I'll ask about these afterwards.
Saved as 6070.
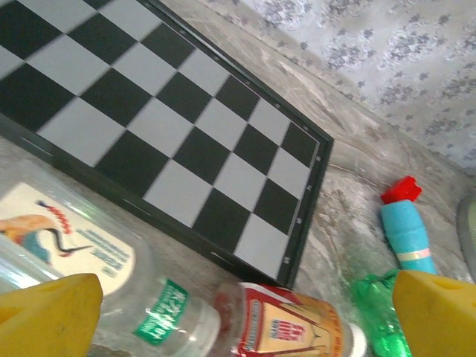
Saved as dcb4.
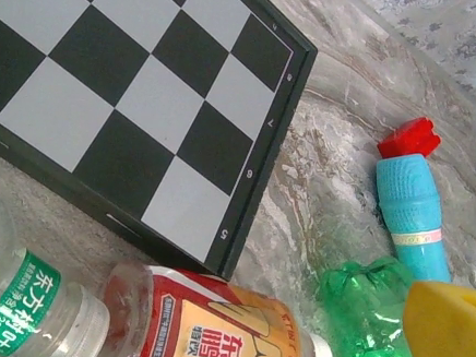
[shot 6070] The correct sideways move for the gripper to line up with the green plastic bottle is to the right.
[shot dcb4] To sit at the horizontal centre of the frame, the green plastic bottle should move left.
